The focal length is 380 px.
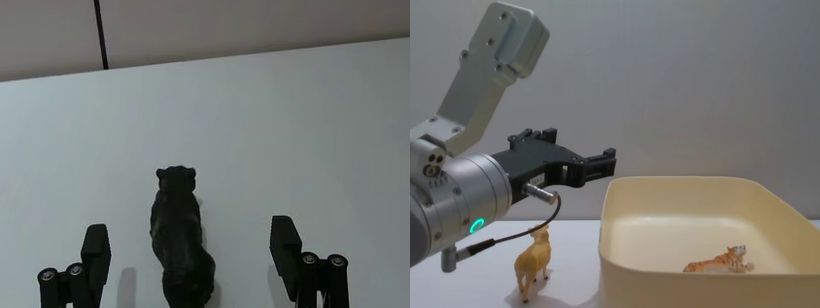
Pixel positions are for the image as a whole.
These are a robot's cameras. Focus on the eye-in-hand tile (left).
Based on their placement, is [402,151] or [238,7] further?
[238,7]

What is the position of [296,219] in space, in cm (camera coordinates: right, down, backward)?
(6.0, 4.3, -25.5)

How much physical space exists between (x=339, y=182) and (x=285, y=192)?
0.138 ft

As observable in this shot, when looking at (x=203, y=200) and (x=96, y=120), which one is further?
(x=96, y=120)

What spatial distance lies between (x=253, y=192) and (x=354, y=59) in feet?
0.651

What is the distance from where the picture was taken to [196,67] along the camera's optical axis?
354 millimetres

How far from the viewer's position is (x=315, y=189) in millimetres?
273

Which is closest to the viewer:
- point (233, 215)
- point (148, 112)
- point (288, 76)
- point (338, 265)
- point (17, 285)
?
point (338, 265)

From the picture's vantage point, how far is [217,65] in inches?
14.07

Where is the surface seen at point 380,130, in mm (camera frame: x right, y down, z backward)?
(141, -20, -318)

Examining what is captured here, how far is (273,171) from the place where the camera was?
281 mm

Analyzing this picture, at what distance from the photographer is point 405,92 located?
1.160 feet

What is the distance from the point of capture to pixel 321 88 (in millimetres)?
349

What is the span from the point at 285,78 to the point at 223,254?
18.8 centimetres

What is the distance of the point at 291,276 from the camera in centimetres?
15.4

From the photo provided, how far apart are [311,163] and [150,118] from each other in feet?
0.426

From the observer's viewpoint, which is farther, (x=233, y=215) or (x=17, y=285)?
(x=233, y=215)

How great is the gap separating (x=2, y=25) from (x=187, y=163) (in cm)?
18.8

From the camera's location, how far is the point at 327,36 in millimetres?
387

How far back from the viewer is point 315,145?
302mm

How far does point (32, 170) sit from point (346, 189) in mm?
221

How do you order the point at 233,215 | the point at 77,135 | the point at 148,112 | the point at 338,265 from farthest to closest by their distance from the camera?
the point at 148,112 > the point at 77,135 > the point at 233,215 > the point at 338,265

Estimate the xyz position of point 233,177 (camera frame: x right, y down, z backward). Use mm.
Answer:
(20, 17, -275)
